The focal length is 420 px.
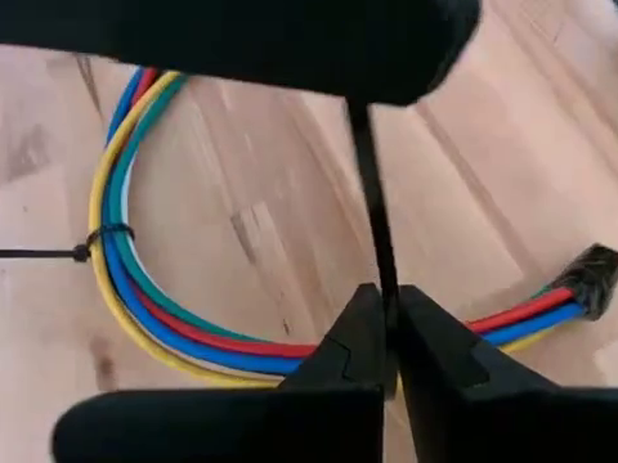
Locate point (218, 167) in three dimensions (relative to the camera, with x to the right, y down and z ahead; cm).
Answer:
(-4.2, -3.0, 20.2)

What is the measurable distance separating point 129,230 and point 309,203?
0.260 feet

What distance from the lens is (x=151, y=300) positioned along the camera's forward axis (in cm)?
17.0

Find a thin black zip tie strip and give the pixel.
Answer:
[371, 205]

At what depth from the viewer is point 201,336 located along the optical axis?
0.518 feet

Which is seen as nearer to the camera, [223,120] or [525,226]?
[525,226]

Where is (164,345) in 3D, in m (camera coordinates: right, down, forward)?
(-0.055, 0.043, 0.164)

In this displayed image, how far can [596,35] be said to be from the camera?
0.677 ft

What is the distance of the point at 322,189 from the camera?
190mm

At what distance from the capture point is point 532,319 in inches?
5.45

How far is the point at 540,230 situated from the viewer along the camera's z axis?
0.169 metres

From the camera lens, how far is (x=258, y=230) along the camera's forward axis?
7.31 inches

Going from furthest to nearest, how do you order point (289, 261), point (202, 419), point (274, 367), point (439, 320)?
point (289, 261) > point (274, 367) > point (439, 320) > point (202, 419)

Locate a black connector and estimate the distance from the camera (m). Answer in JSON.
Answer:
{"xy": [592, 273], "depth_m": 0.144}

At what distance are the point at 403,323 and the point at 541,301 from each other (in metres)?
0.086

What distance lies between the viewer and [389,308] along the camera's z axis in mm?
91

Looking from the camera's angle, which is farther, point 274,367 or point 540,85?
point 540,85

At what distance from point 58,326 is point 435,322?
161mm
